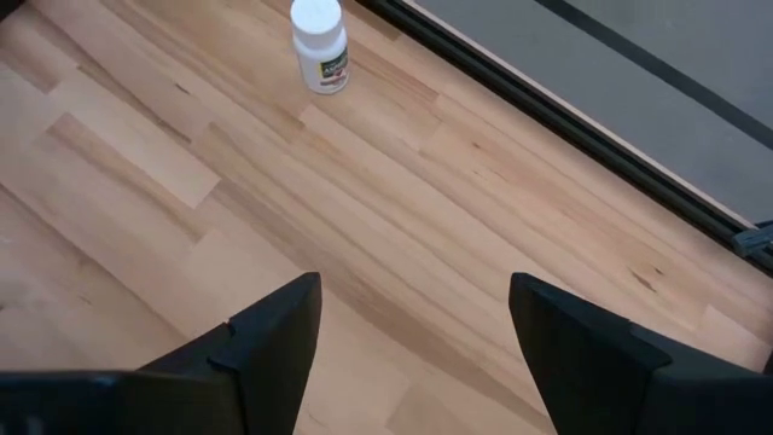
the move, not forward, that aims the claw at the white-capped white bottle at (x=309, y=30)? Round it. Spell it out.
Eight centimetres to the left and nine centimetres up
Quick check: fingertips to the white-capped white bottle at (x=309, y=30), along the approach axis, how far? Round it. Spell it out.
Twenty-seven centimetres
